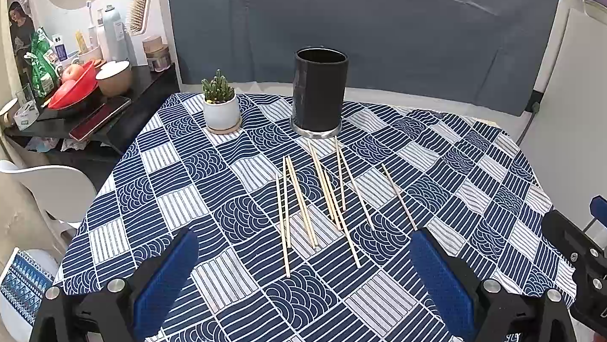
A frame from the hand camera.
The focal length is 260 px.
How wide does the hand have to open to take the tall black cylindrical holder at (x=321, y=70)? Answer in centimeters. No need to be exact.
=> Just about 10cm.
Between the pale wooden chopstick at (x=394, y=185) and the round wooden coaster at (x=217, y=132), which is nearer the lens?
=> The pale wooden chopstick.
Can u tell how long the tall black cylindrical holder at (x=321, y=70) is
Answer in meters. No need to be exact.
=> I'd put the tall black cylindrical holder at (x=321, y=70) at 0.19m.
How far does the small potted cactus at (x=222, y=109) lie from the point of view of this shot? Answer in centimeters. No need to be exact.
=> I'd estimate 50cm.
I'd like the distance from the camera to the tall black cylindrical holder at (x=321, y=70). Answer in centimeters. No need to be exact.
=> Estimated at 45cm.
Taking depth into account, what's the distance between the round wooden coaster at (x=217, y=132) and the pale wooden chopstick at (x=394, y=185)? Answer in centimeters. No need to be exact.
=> It's about 37cm.
